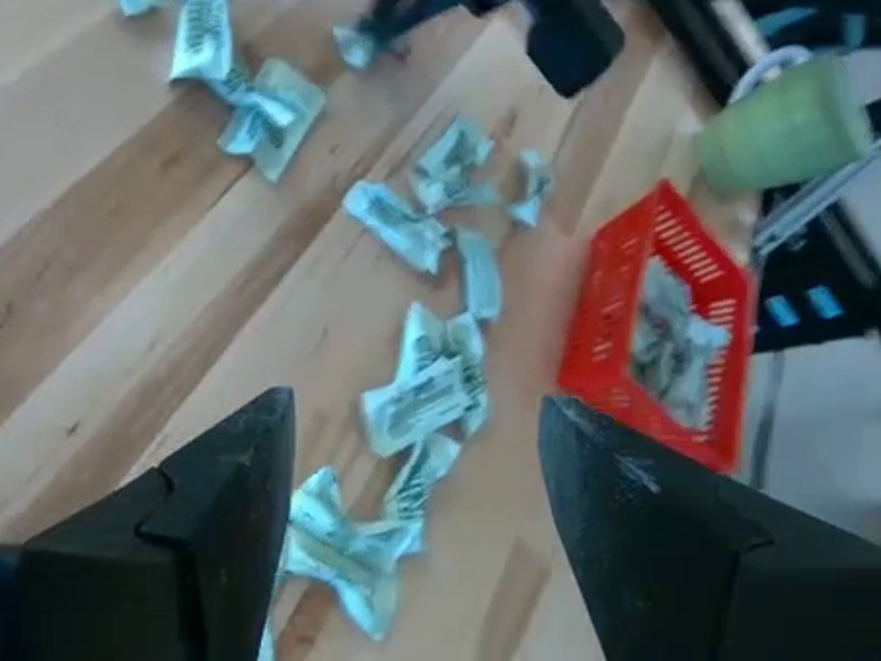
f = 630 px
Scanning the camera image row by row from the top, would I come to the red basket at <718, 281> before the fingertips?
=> Yes.
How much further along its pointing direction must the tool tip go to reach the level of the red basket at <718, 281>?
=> About 322 millimetres, forward only.
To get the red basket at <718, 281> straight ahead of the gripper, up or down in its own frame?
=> You'd move down.
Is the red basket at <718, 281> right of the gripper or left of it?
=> Right!
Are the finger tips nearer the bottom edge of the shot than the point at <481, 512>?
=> No.
